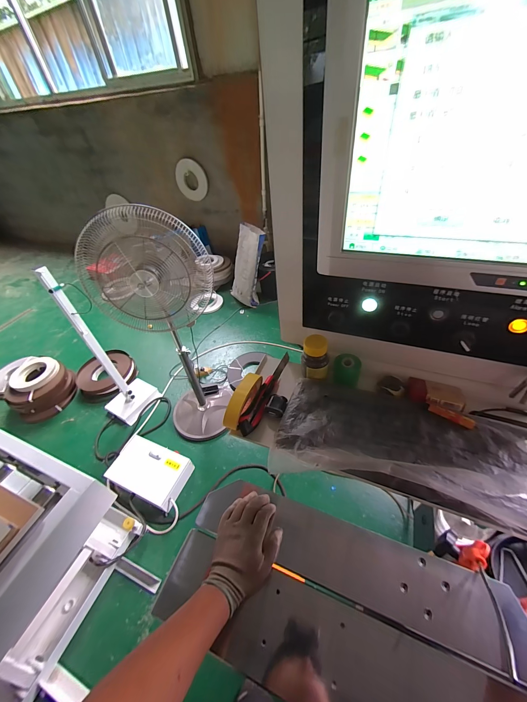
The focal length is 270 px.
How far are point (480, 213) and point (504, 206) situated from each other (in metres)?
0.023

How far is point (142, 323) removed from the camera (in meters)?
1.457

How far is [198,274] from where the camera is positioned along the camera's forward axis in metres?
1.207

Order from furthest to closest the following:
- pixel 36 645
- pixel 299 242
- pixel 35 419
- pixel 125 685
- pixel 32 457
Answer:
pixel 35 419, pixel 36 645, pixel 32 457, pixel 299 242, pixel 125 685

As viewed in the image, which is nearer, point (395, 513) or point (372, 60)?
point (372, 60)

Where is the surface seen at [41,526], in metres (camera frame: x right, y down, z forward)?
(-0.509, 0.403, 0.621)

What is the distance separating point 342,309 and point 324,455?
0.898 feet

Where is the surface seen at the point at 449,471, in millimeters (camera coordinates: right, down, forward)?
(266, 173, 387)

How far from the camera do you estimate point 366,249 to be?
440mm

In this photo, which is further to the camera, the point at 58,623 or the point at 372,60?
the point at 58,623

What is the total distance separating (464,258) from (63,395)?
2.213 meters

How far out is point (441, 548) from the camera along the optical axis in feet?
1.754

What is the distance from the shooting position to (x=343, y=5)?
0.282 m

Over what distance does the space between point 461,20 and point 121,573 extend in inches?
70.61

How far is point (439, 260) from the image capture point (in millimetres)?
410

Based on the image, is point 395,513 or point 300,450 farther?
point 395,513

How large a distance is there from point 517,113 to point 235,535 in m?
0.689

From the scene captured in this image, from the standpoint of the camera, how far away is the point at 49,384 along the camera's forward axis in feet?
5.862

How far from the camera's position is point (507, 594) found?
429 mm

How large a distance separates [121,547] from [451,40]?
5.706ft

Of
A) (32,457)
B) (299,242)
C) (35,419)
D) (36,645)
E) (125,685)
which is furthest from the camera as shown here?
(35,419)

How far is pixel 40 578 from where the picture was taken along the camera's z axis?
2.016ft

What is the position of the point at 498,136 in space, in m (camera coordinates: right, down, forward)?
(0.263, -0.240, 0.302)
